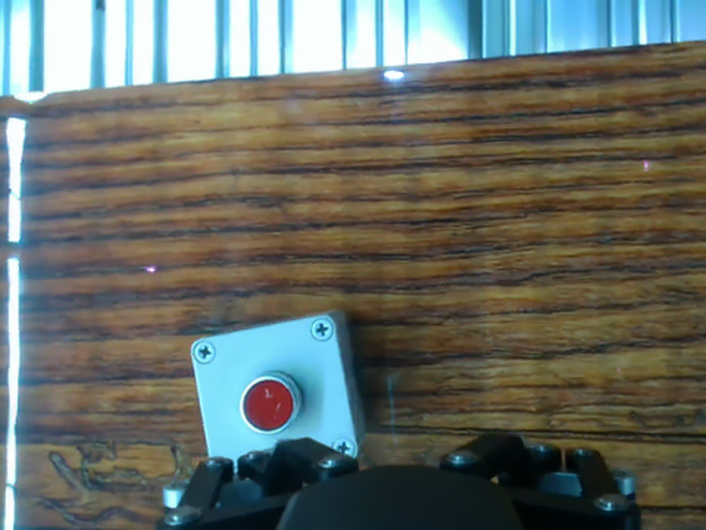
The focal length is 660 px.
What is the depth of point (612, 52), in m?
0.397
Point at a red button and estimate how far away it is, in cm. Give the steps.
Location: (269, 404)
Edge pixels: (243, 404), (296, 404)
Size in the image = 296 - 243 = 53 px
True size ≈ 2.4 cm
Distance from the camera = focal length × true size / size in the image = 660 × 2.4 / 53 = 29.9 cm
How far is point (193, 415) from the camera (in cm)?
40.1
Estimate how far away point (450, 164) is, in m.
0.399
